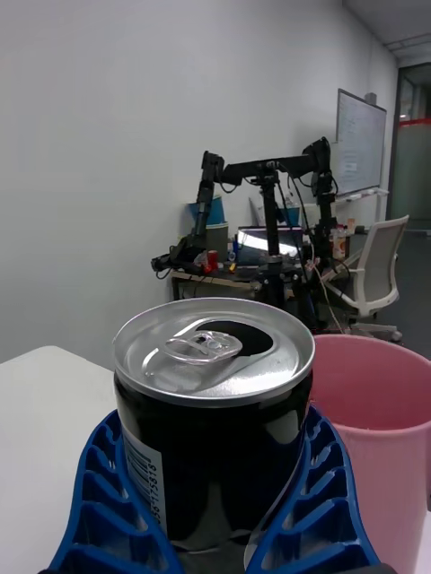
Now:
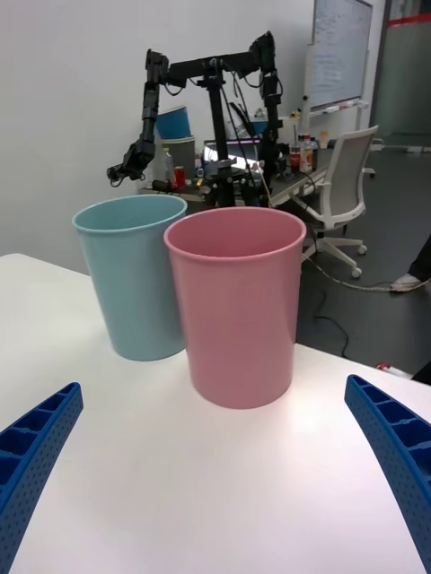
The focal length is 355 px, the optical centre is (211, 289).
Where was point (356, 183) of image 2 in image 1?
[388, 269]
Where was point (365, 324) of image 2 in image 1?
hidden
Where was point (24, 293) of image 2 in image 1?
[60, 398]
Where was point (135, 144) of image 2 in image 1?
[186, 238]
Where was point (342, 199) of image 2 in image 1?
[375, 285]
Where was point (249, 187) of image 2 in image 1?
[301, 283]
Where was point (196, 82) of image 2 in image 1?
[249, 181]
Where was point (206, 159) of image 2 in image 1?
[240, 243]
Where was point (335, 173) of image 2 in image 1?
[368, 260]
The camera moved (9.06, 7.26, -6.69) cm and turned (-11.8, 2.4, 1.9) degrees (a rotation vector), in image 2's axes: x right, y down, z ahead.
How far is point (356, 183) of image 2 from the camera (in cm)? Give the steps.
Match in image 1: (388, 269)
Lens distortion: small
Corrected for the turn = (388, 269) rotated by (11.8, -2.4, -1.9) degrees = (374, 189)
Shift in x = 374 - 356 = 18 px
Pixels from centre = 374 - 211 = 163 px
Depth = (focal length * move right - pixels from centre * move ahead) / shift = (355 * 9.06 - 163 * (-6.69)) / 18 = (3216.3 - (-1090.47)) / 18 = 4306.77 / 18 = 239.3 cm
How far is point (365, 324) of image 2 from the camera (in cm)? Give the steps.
Match in image 1: hidden, so can't triangulate
Depth ≈ 193.9 cm
